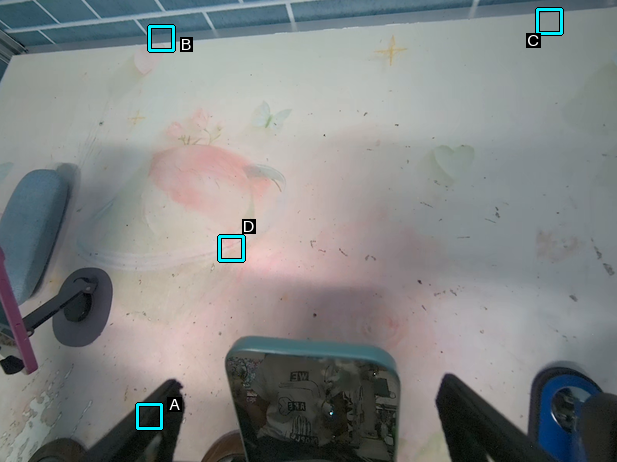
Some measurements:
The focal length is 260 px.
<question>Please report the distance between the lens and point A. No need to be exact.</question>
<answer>3 in.</answer>
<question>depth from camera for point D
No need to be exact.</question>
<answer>11 in.</answer>
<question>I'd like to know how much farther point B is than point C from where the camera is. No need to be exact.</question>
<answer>6 in.</answer>
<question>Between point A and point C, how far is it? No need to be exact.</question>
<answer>16 in.</answer>
